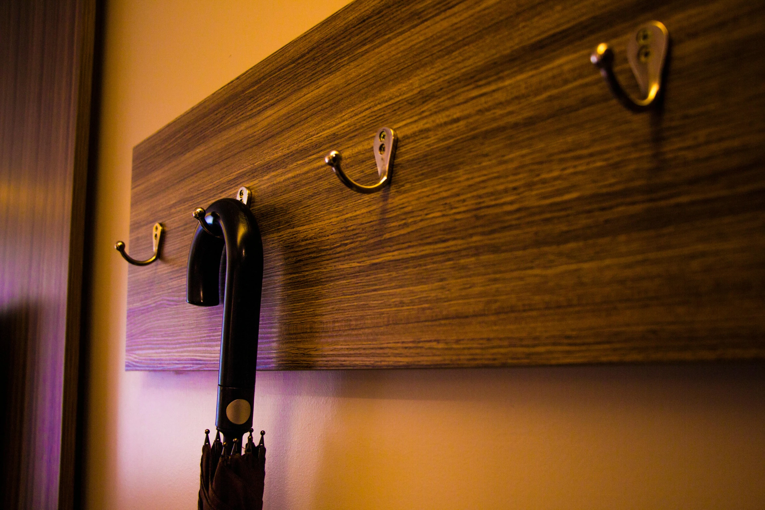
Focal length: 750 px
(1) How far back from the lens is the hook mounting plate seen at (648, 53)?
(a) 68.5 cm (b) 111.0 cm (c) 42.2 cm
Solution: (c)
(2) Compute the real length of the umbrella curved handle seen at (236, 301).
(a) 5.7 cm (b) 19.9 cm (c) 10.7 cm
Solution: (b)
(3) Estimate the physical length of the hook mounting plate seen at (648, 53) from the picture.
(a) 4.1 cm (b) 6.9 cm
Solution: (a)
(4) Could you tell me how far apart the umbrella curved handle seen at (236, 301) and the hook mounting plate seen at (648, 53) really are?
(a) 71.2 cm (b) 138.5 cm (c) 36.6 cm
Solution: (c)
